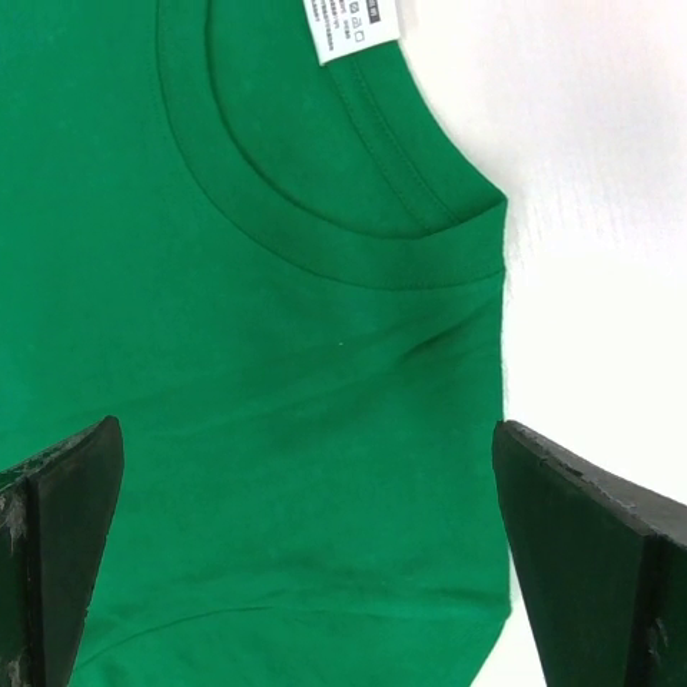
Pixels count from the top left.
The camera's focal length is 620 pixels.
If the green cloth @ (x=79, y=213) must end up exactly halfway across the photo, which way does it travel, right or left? right
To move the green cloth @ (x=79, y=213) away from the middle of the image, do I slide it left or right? left
